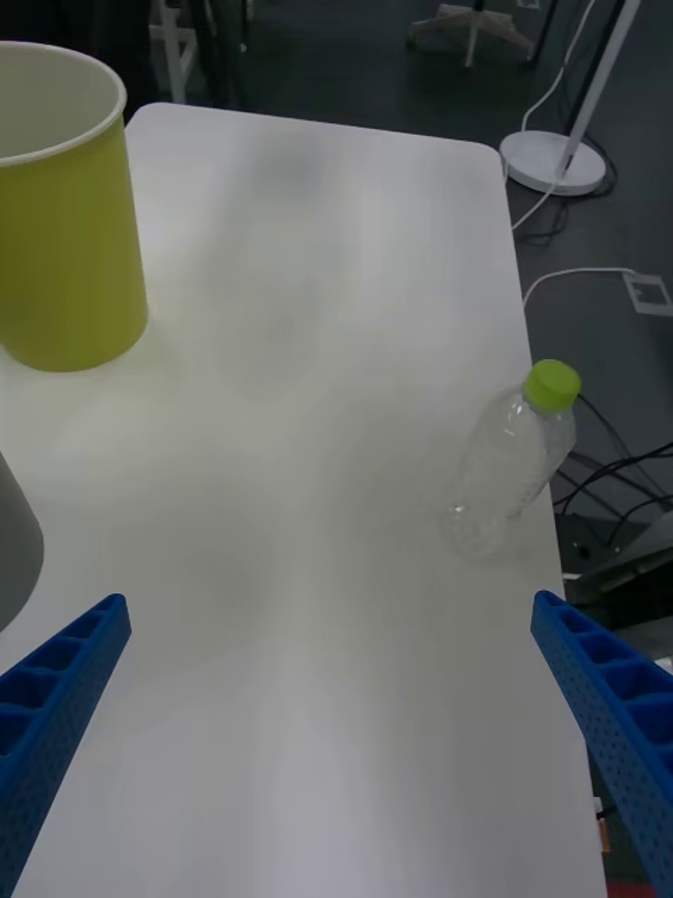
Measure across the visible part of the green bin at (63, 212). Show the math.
Physical size ≈ 27.9 cm
Edges: (73, 52), (73, 369)
Size in the image = 369 - 52 = 317 px
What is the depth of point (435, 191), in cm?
81.5
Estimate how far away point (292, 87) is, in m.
2.69
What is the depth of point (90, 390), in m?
0.56
